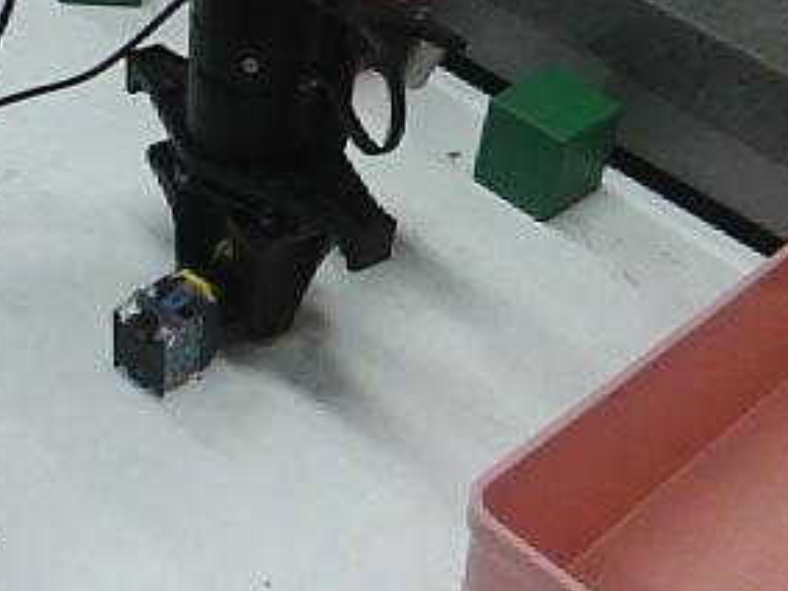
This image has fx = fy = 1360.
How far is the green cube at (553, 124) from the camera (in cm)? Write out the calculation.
Real size ≈ 6.5 cm
Edges: (512, 202), (577, 82)
Apparent size = √((577 - 512)² + (202 - 82)²) = 136 px
Distance from the camera = focal length · real size / apparent size = 1360 · 6.5 / 136 = 65.0 cm
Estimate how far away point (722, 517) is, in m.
0.559
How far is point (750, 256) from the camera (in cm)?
67.8
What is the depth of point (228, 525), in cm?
54.4
